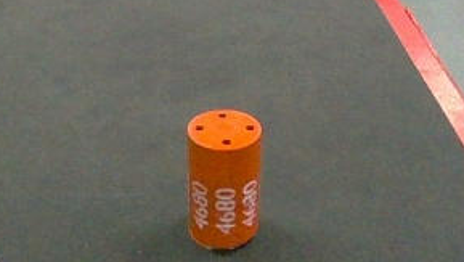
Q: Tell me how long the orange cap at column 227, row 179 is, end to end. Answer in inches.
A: 3.5 in end to end.
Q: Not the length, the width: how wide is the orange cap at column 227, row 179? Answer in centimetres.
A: 4.4 cm, roughly.
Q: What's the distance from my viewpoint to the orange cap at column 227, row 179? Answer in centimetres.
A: Roughly 38.0 cm from the viewpoint.
